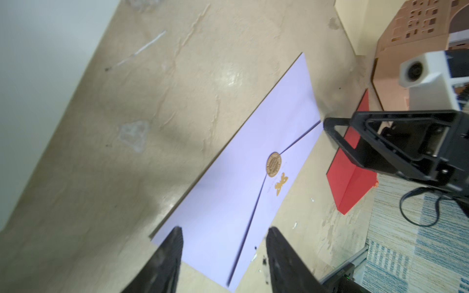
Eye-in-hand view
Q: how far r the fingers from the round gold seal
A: 101 mm.
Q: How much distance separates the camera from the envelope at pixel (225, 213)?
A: 143 mm.
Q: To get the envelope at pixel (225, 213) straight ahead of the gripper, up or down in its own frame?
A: Down.
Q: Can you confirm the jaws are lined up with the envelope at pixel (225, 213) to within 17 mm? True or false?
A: False.
